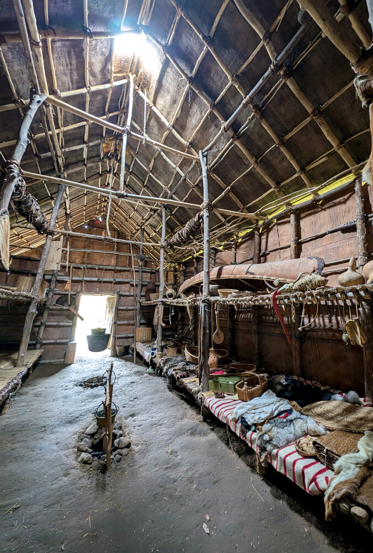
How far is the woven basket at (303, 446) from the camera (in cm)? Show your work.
Endpoints: (307, 435), (307, 457)
Physical size: about 26.4 cm
Apparent size = 457 - 435 = 22 px
Focal length: about 200 px
Distance from the camera = focal length * physical size / apparent size = 200 * 26.4 / 22 = 240.0 cm
